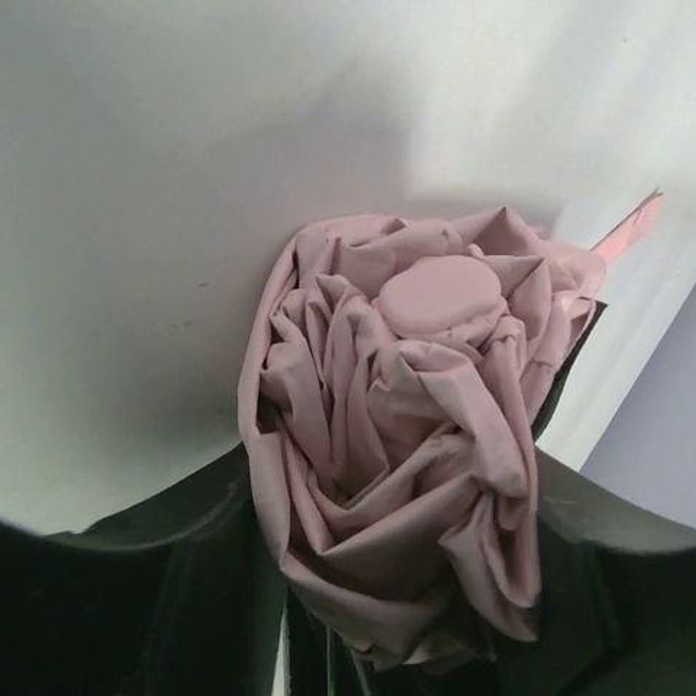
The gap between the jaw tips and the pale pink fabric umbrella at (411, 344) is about 5.9 centimetres.
